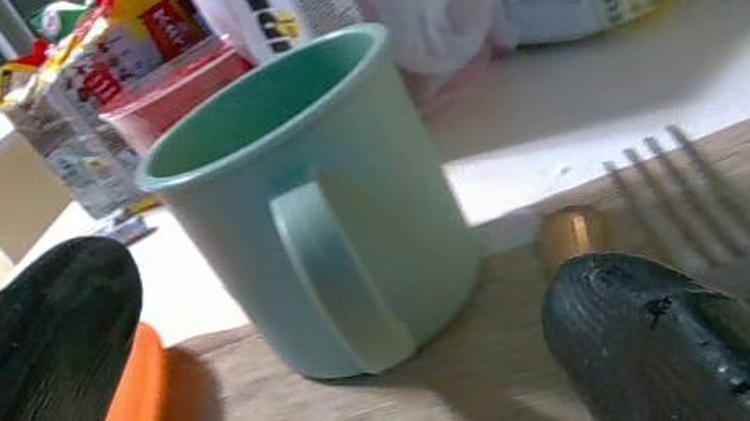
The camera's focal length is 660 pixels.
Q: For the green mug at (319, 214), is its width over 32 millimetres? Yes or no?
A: Yes
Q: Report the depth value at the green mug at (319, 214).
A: Roughly 14.5 centimetres
